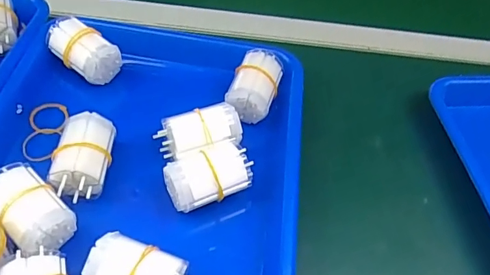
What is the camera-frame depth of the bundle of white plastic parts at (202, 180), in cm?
34.1
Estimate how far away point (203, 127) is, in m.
0.35
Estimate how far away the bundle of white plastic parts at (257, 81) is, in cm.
40.9
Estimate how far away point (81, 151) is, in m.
0.32
